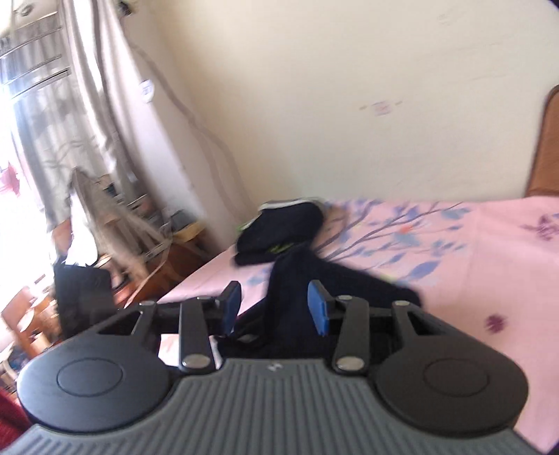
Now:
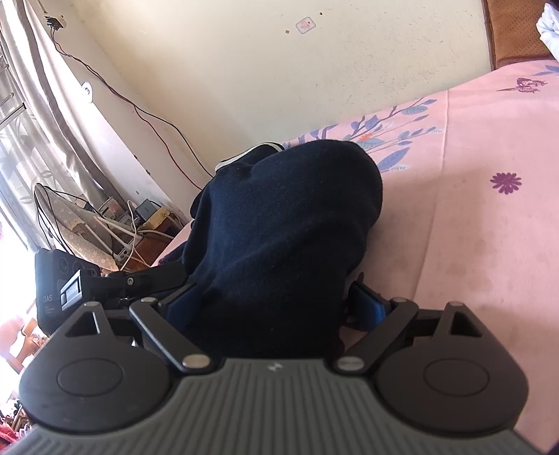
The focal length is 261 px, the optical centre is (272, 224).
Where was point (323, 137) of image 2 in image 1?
[366, 211]
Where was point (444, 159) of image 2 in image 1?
[464, 288]
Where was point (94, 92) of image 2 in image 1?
[155, 92]
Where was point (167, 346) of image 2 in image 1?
on the gripper
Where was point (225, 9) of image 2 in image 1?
[311, 62]
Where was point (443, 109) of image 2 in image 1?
[474, 226]
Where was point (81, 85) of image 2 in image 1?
[142, 81]
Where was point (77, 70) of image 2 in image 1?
[140, 65]
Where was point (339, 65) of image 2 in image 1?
[400, 153]
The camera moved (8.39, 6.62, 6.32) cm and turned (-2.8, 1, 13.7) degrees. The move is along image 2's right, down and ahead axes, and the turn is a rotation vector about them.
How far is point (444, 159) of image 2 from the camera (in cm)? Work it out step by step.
Same point in image 1: (464, 288)
Lens distortion: too large to triangulate
Depth by eye ≈ 19.4 cm
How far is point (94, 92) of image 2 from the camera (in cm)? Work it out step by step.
Same point in image 1: (155, 92)
Lens distortion: too large to triangulate
Depth by eye ≈ 60.2 cm
